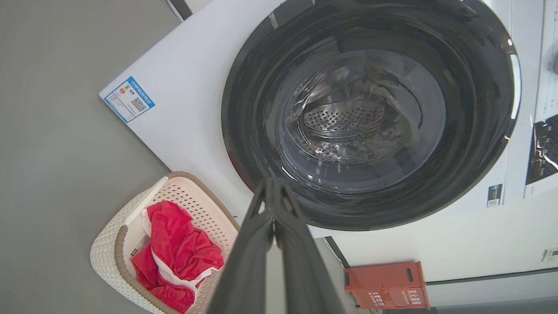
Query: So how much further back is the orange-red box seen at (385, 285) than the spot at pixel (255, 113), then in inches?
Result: 47 inches
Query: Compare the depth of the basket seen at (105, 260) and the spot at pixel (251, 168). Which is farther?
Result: The spot at pixel (251, 168)
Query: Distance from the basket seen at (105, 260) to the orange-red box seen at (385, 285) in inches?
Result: 74 inches
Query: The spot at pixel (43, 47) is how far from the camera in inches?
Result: 18 inches
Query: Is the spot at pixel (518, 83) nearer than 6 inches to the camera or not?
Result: No
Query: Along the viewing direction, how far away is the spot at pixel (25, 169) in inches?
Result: 14 inches
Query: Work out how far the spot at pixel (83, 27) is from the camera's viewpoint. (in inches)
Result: 21 inches
